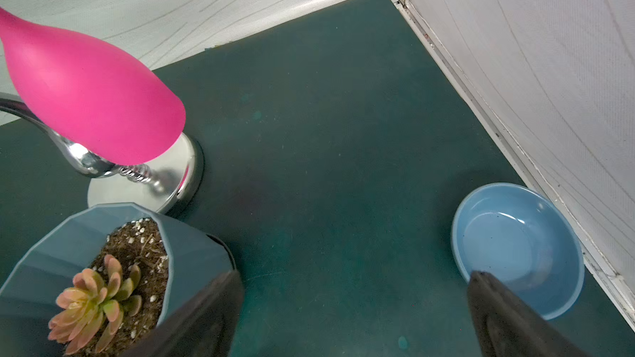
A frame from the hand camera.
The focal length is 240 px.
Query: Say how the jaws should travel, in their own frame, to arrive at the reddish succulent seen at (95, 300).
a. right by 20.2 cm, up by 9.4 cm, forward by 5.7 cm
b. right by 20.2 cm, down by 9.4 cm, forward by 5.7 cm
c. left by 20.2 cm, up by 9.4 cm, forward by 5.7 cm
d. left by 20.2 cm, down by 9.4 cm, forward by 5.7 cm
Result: d
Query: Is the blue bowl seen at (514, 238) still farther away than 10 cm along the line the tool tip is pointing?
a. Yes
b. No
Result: a
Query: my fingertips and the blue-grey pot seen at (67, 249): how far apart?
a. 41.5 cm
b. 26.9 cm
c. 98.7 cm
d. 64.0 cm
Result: b
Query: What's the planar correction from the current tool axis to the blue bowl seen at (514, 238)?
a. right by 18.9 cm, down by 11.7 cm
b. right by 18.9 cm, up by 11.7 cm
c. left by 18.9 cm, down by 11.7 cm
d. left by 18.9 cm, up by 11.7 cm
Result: a
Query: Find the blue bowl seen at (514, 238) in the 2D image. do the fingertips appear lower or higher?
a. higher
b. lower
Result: b
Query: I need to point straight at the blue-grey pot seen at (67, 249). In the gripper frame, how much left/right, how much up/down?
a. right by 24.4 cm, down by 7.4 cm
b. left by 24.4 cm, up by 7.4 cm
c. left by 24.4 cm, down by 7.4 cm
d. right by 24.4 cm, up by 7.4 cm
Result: c
